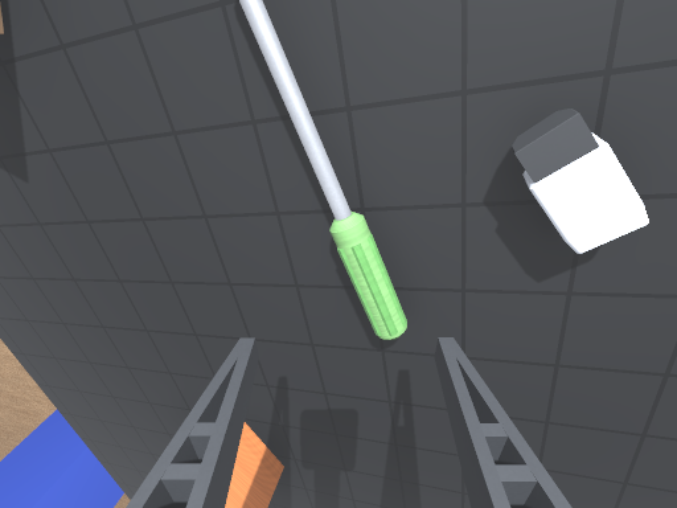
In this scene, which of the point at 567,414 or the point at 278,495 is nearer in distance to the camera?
the point at 567,414

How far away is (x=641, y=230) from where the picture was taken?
0.377 ft

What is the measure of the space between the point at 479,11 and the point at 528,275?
0.09 metres

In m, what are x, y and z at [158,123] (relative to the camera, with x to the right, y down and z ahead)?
(-0.074, -0.053, 0.145)

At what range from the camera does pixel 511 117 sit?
109 millimetres

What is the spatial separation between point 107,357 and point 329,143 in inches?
9.11

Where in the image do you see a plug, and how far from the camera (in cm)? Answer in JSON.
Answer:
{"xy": [578, 181], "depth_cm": 9.8}

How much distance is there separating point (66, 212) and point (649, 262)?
25.7 cm

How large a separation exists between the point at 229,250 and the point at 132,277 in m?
0.07

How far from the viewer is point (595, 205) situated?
0.328 ft

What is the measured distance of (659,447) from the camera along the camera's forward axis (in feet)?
0.51

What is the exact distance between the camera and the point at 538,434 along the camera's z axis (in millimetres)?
173

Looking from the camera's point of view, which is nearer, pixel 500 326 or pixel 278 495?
pixel 500 326

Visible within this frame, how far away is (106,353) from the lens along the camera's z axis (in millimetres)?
250

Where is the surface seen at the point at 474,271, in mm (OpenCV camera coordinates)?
(53, 7, 139)

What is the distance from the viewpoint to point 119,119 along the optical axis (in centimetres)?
14.9

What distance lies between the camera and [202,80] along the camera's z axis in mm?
131

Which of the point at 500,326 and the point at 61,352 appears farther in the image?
the point at 61,352

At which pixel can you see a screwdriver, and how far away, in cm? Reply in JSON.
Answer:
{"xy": [345, 222], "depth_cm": 13.0}
